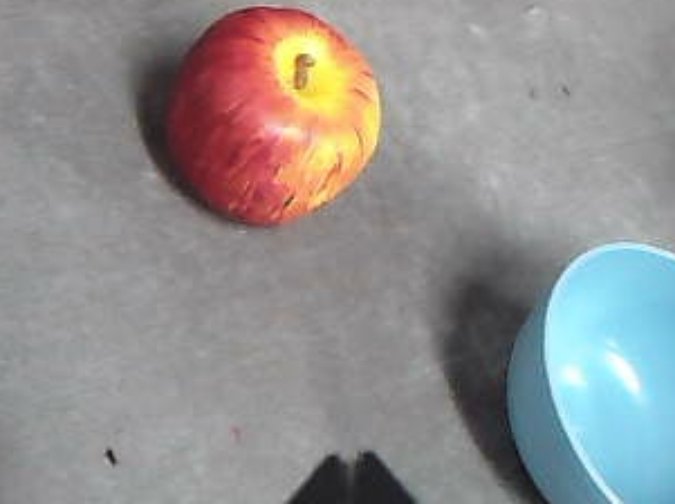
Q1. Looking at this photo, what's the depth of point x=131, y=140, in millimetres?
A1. Approx. 377mm

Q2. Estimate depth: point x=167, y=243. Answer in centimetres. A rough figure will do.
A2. Approx. 36cm

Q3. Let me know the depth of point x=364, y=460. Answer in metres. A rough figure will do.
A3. Approx. 0.12m

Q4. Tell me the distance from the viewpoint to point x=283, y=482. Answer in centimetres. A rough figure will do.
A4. Approx. 34cm

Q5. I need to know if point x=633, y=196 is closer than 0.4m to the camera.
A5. No

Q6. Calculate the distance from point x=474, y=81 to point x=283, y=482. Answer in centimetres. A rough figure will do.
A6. Approx. 23cm

